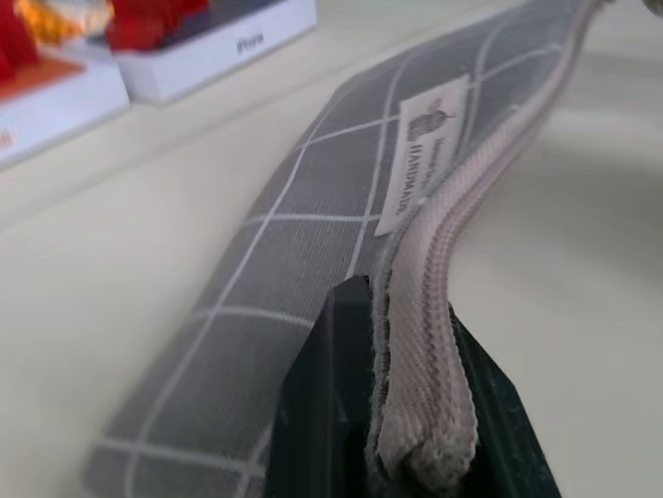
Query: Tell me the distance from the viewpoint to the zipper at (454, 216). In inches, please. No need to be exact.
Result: 3 in.
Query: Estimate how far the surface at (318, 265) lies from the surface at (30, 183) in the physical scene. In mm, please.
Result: 186 mm.
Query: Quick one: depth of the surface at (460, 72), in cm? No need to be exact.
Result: 16 cm.
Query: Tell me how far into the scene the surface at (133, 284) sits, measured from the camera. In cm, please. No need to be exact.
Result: 17 cm.
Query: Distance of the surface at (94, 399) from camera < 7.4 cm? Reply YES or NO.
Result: NO.
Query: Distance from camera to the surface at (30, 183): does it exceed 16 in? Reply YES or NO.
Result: NO.
